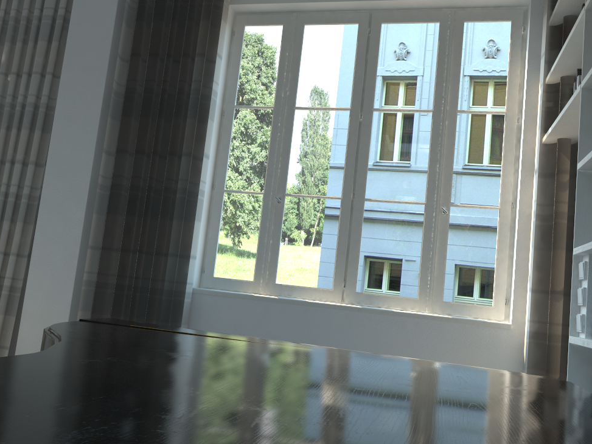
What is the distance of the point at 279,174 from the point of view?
144 inches

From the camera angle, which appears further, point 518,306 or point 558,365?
point 518,306

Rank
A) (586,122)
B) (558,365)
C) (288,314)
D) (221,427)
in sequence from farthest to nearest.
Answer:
(288,314) > (558,365) > (586,122) > (221,427)

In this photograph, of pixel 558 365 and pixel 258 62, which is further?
pixel 258 62

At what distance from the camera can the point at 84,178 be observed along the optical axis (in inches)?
147

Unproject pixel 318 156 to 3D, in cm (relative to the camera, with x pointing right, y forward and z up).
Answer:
(15, 361, 44)

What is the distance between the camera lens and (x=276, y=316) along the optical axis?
11.2 ft

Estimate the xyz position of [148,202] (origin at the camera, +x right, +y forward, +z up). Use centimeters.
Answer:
(-98, 359, 13)

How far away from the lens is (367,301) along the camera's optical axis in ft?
11.1

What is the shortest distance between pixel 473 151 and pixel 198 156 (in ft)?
5.90

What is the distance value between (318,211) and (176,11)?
5.63 ft

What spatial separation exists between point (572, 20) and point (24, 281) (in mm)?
3960

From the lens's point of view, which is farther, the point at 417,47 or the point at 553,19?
the point at 417,47

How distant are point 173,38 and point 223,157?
89 centimetres

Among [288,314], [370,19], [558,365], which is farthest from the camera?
[370,19]

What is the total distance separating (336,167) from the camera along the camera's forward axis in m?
3.57

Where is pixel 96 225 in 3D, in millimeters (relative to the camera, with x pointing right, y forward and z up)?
(-1381, 3733, -27)

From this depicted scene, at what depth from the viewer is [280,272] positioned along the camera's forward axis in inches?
140

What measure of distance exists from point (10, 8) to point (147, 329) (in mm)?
3854

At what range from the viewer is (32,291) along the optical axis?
3.71 m

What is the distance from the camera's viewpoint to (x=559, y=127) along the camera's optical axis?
9.45 ft

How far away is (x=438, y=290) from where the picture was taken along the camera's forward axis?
3.29 metres

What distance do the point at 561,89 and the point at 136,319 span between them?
9.74ft
